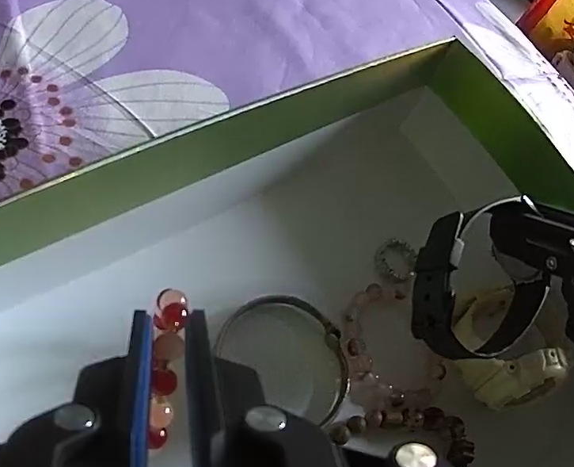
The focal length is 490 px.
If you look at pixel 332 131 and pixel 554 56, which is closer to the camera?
pixel 332 131

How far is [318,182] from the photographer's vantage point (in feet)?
0.80

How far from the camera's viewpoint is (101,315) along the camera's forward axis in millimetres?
177

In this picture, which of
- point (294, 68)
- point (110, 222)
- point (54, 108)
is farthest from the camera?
point (294, 68)

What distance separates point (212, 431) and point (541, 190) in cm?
21.6

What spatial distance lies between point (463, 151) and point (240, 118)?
15.2 cm

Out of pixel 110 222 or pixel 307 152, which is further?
pixel 307 152

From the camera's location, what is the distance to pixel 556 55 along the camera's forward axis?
45.87 inches

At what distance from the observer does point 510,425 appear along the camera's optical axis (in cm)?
21.4

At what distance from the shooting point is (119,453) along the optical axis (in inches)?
2.63

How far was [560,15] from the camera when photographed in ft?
3.90

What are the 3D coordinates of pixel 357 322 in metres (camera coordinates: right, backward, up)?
(0.032, -0.214, -0.039)

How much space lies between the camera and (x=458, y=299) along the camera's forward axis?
0.22m

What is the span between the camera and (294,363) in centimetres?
19.6

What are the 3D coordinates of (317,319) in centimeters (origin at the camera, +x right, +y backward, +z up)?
(1.4, -20.7, -3.6)

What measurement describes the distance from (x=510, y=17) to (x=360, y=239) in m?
1.70

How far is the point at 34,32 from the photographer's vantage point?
23.7 cm

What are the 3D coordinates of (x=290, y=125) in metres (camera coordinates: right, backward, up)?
(0.002, -0.186, 0.041)

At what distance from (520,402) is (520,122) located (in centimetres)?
13.2

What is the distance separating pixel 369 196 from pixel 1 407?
0.20 meters

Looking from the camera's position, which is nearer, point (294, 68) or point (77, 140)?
point (77, 140)

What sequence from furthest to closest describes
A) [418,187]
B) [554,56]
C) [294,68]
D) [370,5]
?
1. [554,56]
2. [370,5]
3. [294,68]
4. [418,187]

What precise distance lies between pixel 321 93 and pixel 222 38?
0.13 metres
